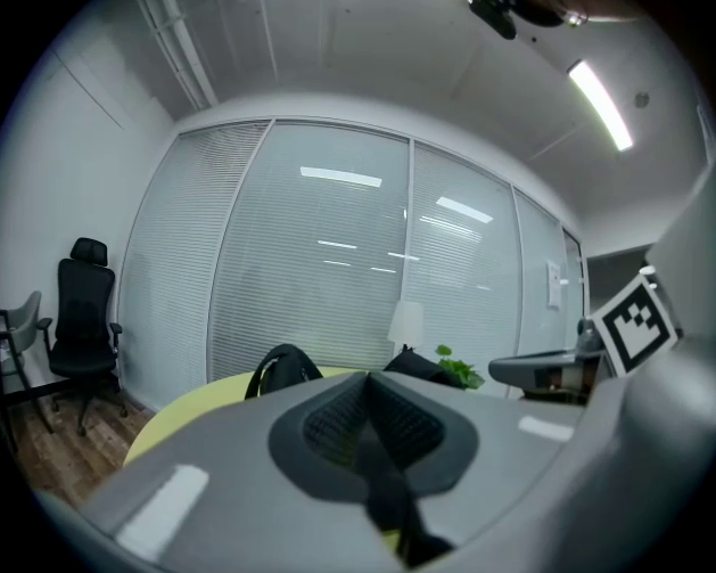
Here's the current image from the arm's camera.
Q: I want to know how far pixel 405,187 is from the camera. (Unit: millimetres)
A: 1059
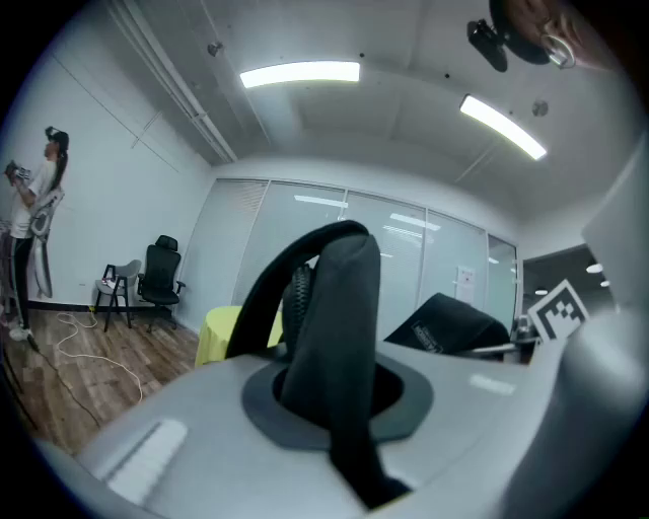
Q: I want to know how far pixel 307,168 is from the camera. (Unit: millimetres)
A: 2071
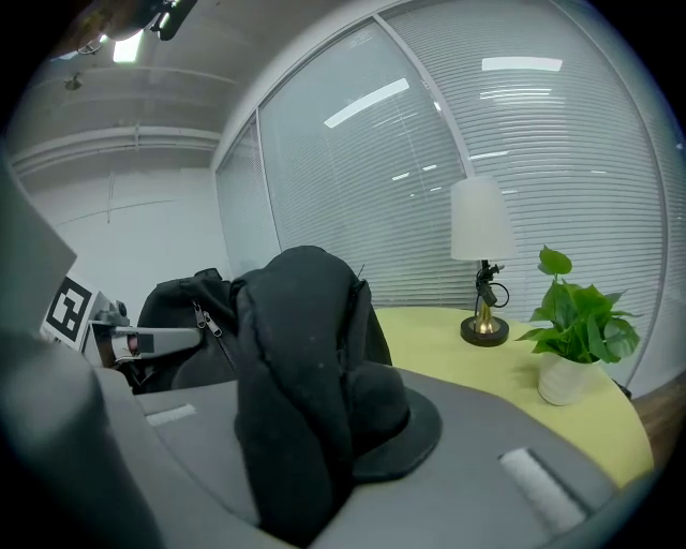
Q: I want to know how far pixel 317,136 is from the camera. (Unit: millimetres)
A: 716
